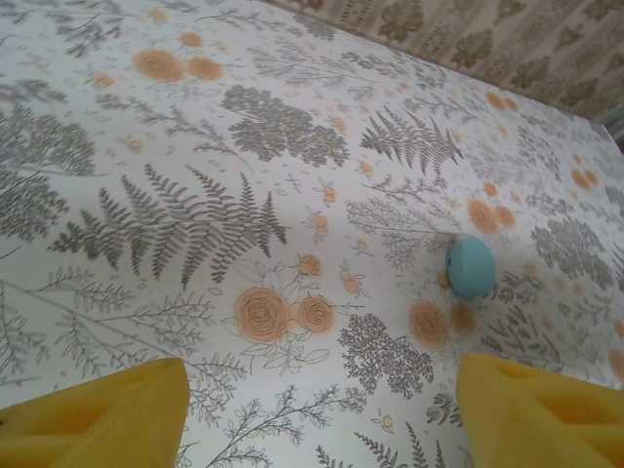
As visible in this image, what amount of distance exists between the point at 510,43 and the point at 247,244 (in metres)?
0.57

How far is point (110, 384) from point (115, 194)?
220 mm

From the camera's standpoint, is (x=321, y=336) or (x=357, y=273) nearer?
(x=321, y=336)

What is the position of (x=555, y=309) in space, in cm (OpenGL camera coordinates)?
(26.1, -8.2, -40.9)

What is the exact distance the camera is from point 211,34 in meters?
0.39

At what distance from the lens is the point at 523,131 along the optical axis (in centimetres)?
58.7

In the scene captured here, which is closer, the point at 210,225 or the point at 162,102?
the point at 210,225

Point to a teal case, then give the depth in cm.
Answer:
(471, 266), 34.7 cm

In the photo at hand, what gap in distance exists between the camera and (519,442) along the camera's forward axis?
6.7 centimetres

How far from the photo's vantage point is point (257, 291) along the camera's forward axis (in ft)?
0.90

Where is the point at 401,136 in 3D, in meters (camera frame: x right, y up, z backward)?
(0.099, 0.113, -0.439)

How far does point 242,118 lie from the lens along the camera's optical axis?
1.140 feet

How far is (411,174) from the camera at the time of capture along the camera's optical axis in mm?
415

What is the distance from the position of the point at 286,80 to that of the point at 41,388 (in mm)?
337

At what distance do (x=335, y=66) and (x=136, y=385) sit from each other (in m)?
0.45

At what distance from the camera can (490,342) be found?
0.35 metres

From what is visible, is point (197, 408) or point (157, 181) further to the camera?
point (157, 181)

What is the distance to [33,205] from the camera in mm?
237
